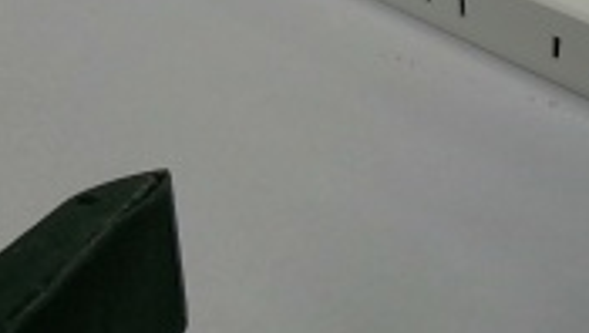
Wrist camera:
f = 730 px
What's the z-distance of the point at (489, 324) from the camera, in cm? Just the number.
14.3
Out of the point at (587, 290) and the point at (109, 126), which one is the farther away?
point at (109, 126)
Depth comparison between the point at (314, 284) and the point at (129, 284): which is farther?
point at (314, 284)
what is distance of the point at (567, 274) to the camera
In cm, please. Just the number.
14.5
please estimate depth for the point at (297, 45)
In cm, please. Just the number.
21.7
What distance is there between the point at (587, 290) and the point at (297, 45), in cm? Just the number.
11.3
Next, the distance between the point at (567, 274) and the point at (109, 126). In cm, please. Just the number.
12.9
